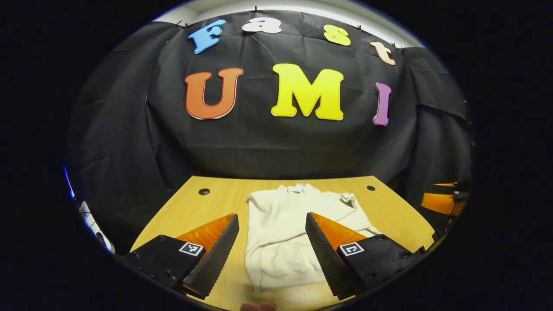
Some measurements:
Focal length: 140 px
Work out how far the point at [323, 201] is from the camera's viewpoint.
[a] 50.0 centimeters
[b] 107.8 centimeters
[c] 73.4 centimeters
[a] 50.0 centimeters
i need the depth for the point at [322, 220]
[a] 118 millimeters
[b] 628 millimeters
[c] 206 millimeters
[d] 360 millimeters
[a] 118 millimeters
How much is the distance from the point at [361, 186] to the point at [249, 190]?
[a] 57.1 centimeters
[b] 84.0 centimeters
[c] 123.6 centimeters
[a] 57.1 centimeters
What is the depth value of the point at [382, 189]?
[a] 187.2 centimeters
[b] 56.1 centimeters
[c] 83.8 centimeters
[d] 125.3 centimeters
[b] 56.1 centimeters
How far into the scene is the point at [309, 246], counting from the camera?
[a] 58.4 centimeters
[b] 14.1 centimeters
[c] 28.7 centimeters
[c] 28.7 centimeters
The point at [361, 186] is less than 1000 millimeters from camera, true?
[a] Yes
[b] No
[a] Yes
